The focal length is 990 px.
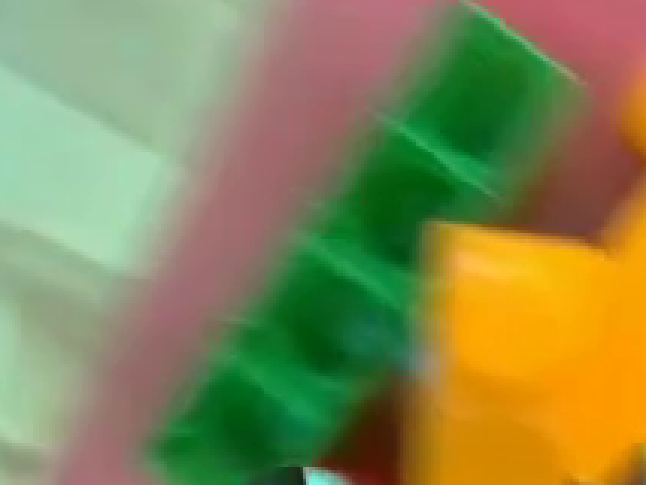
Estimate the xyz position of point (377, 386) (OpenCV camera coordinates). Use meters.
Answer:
(0.013, 0.033, 0.229)

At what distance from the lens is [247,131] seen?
10.78 inches

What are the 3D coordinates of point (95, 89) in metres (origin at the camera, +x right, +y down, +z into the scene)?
(-0.057, -0.039, 0.285)

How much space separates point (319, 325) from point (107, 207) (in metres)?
0.079

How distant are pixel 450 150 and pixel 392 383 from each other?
0.055 m

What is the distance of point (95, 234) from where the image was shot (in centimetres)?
28.3

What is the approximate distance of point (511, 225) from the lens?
0.253 m

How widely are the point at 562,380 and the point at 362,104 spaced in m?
0.103

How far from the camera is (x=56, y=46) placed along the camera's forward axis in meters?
0.289

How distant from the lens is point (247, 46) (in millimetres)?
275

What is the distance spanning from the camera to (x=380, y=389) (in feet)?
0.752

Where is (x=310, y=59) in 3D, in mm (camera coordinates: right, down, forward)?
(-2, -47, 270)

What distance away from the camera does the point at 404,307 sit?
8.72 inches

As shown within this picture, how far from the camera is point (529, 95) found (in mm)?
220

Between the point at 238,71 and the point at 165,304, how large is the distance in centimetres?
6.4

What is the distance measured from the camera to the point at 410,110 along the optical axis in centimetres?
22.6

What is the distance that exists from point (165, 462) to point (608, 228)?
12.1 centimetres

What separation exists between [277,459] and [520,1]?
130 millimetres
